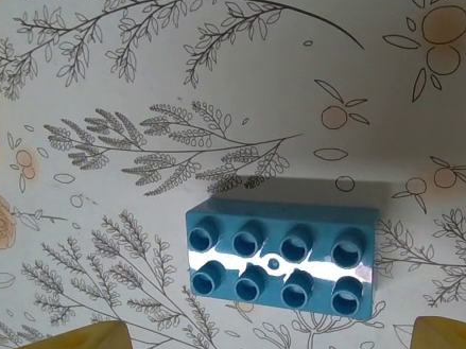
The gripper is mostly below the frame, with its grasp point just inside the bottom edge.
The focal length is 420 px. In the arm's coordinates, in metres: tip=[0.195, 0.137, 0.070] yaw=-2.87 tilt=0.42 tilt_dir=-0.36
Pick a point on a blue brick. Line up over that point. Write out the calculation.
Blue brick: at (279, 263)
Where the gripper would land: (313, 268)
Gap right in the image ≈ -0.011 m
Gap up in the image ≈ 0.000 m
Image right, in the arm's axes = (cos(yaw), sin(yaw)) = (cos(-2.87), sin(-2.87)) = (-0.963, -0.268)
Image up, in the arm's axes = (-sin(yaw), cos(yaw)) = (0.268, -0.963)
Move = gap right × image right + gap up × image up = -0.011 × (-0.963, -0.268) + 0.000 × (0.268, -0.963) = (0.011, 0.003) m
New position = tip + move = (0.195, 0.137) + (0.011, 0.003) = (0.206, 0.140) m
Distance to move = √(0.011² + 0.003²) = 0.011 m
Lined up to begin with (within 0.02 m)? 0.011 < 0.02, so yes
